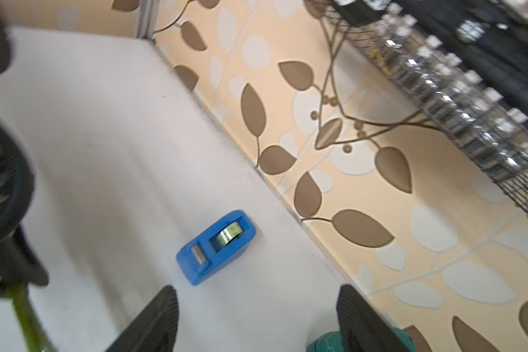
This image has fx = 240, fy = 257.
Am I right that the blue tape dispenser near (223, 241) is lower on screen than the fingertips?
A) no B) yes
A

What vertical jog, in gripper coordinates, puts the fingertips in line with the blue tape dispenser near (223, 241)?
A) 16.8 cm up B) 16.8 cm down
B

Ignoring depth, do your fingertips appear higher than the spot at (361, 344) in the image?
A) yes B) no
A

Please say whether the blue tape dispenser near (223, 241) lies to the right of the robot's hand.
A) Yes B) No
B

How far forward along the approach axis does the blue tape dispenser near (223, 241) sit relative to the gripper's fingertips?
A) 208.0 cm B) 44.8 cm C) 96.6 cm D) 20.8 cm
D

